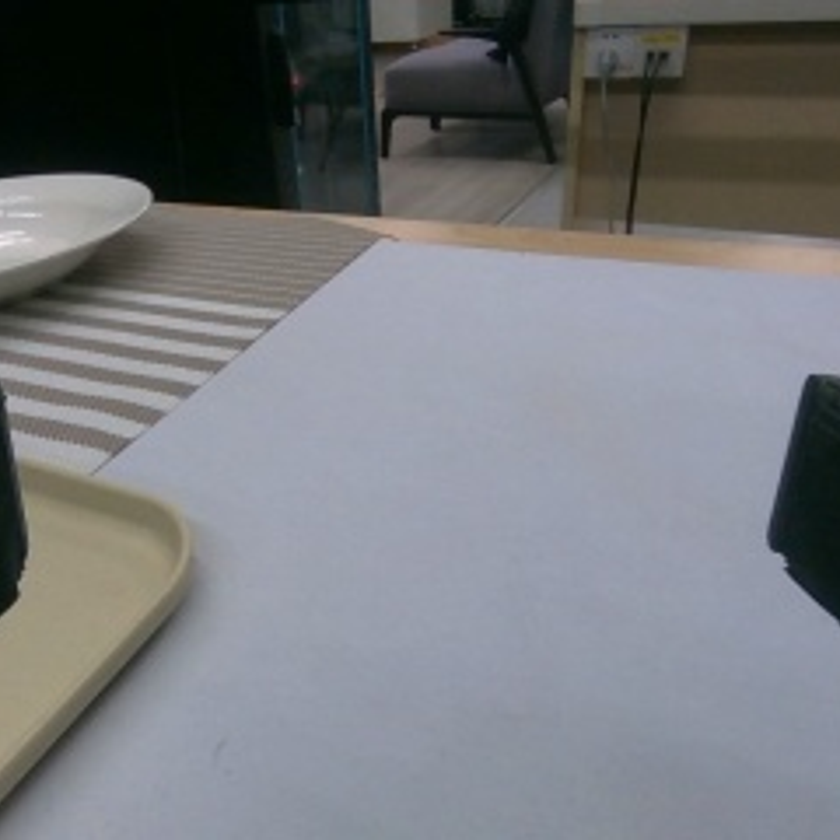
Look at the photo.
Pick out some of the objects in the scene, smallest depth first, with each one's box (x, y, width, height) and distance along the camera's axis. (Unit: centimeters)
1. white power outlet: [584, 28, 106, 49], 136.0 cm
2. gray chair: [382, 0, 192, 164], 306.5 cm

